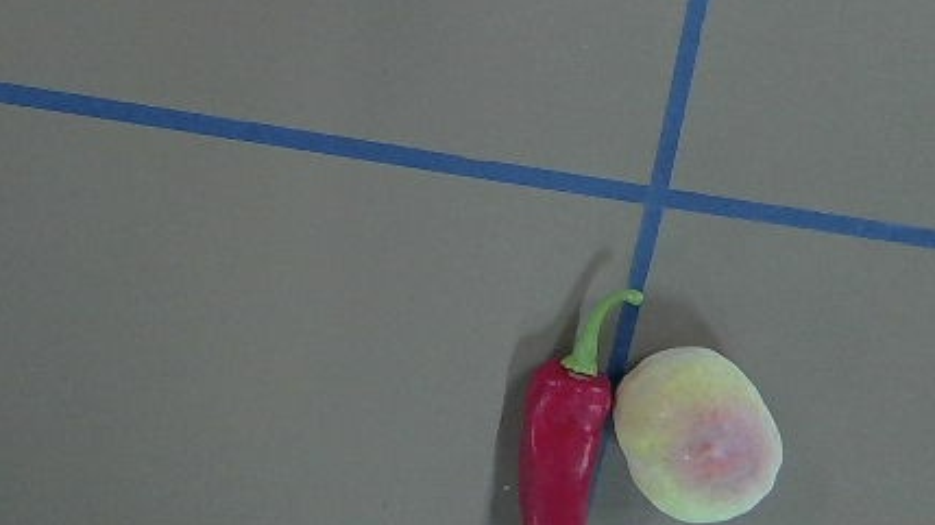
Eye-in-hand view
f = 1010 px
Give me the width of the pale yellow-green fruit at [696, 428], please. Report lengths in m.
I'd put it at 0.069 metres.
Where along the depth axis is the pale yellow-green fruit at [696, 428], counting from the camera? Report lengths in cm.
About 46.7 centimetres from the camera.
